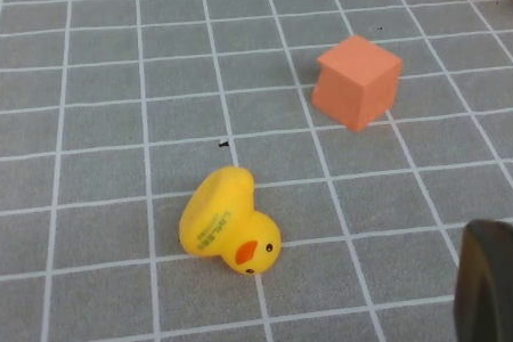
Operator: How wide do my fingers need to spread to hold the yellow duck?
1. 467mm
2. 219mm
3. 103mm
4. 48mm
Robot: 4. 48mm
